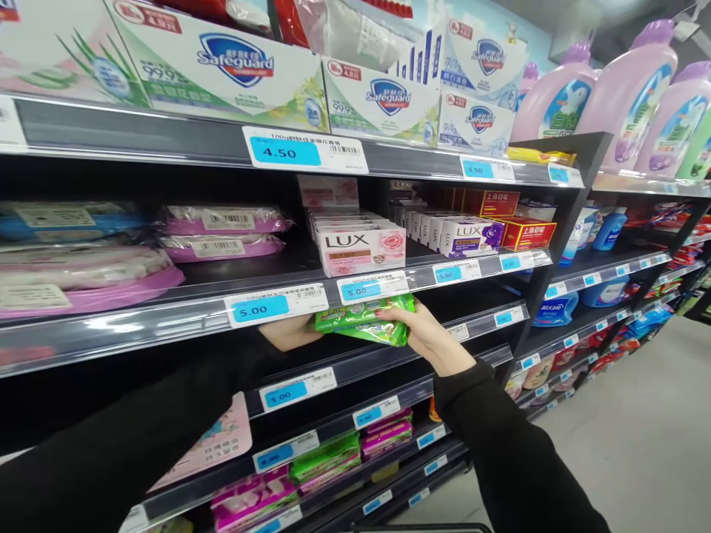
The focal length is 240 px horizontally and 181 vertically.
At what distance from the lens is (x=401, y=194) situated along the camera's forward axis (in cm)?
49.6

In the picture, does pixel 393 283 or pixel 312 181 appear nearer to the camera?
pixel 393 283

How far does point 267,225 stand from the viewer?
0.365 meters

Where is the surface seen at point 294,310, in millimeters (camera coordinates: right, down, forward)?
(-57, 59, 278)

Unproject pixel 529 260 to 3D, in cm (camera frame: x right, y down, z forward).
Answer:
(29.1, -1.4, 34.0)

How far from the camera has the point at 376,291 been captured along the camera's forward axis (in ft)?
0.952

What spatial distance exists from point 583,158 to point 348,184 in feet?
1.264

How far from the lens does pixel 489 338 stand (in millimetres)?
608

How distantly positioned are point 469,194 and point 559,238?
20.2cm

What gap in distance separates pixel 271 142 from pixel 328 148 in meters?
0.037

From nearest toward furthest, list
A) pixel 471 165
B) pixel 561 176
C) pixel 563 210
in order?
pixel 471 165 < pixel 561 176 < pixel 563 210

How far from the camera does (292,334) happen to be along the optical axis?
1.102ft

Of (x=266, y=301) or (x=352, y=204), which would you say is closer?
(x=266, y=301)

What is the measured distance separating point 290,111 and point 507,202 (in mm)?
374

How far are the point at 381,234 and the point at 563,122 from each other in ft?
1.623

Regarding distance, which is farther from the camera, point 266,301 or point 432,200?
point 432,200

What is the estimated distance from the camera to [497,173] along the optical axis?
242 mm

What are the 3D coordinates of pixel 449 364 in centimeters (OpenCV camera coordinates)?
(10.2, 14.7, 25.1)

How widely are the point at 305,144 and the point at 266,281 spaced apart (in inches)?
6.53

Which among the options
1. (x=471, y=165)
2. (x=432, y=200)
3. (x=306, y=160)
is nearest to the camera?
(x=306, y=160)

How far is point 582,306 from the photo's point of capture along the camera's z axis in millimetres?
787

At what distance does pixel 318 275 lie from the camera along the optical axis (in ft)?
0.949

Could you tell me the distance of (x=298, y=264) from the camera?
386mm
